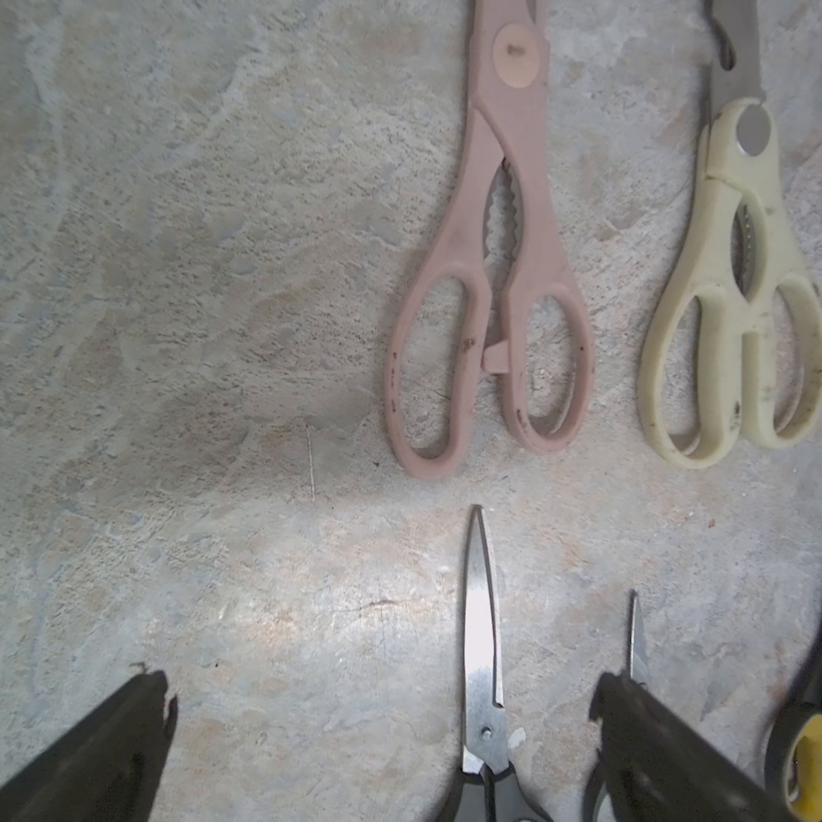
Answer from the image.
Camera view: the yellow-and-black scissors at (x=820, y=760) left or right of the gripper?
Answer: That's right.
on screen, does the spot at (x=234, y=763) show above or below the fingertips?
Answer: In the picture, the spot at (x=234, y=763) is below the fingertips.
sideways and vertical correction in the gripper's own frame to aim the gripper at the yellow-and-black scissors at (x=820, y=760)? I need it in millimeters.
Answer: It's 204 millimeters right and 138 millimeters down in the gripper's frame.
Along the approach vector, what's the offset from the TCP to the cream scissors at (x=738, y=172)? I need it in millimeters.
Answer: Around 116 millimeters to go.
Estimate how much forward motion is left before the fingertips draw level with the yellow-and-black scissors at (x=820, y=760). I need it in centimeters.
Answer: That'd be 6.4 centimeters.
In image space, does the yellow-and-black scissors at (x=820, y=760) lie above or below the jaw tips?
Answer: The yellow-and-black scissors at (x=820, y=760) appears below the jaw tips in the frame.
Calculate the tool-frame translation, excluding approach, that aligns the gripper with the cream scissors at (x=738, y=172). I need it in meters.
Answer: Aligning the claw with the cream scissors at (x=738, y=172) in the gripper's own frame takes 0.121 meters right and 0.091 meters up.
